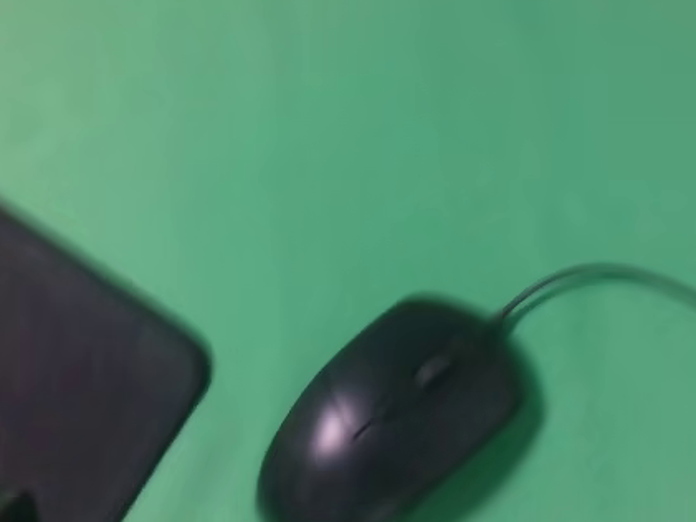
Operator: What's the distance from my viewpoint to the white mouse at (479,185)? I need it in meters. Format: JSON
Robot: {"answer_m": null}
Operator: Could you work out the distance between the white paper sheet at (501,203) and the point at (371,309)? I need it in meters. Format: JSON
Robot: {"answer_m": null}
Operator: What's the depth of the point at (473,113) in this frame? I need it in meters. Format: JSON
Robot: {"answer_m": 0.393}
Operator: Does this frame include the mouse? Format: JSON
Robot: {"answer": true}
